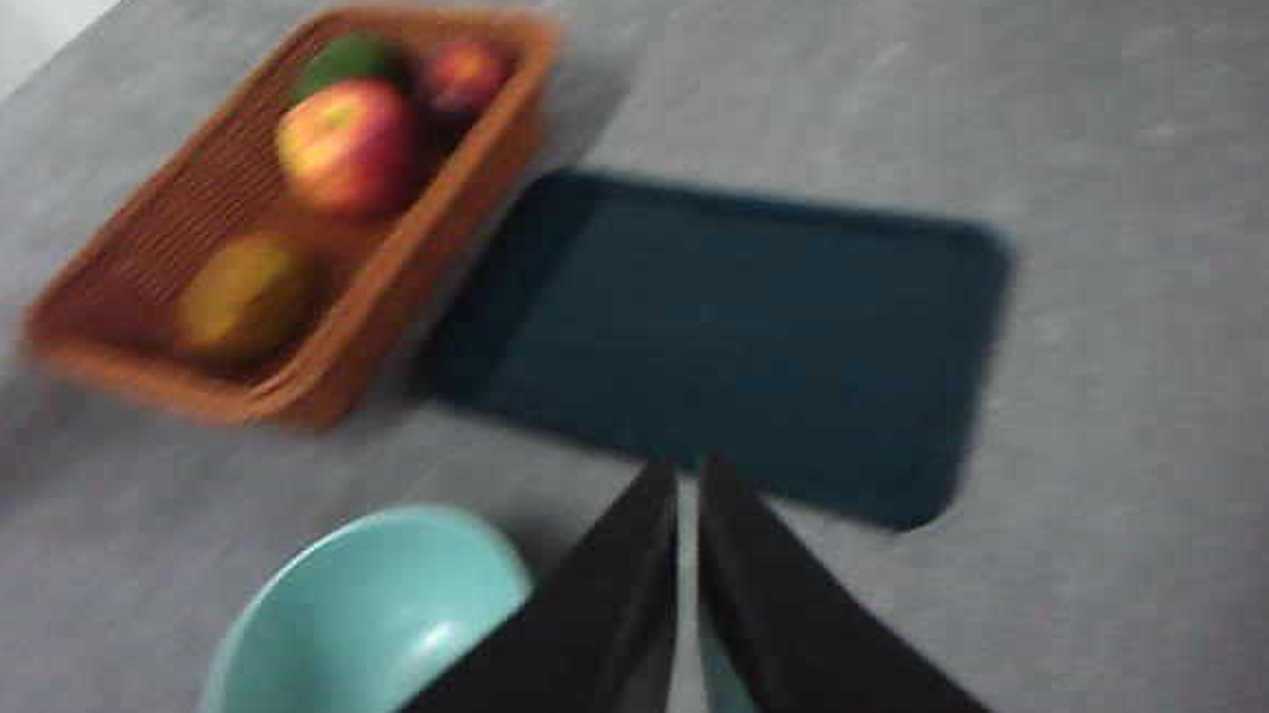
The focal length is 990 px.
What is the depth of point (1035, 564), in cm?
36.9
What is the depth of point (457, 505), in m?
0.44
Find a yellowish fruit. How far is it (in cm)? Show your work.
Position in the image: (242, 299)
Edge pixels: (200, 361), (291, 243)
Apparent size = √((291 - 200)² + (361 - 243)²) = 149 px
Physical size ≈ 7.5 cm
Depth = focal length · physical size / apparent size = 990 · 7.5 / 149 = 49.8 cm
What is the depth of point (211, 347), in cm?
49.5
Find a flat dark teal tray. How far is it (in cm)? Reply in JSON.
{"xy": [730, 330], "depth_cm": 46.9}
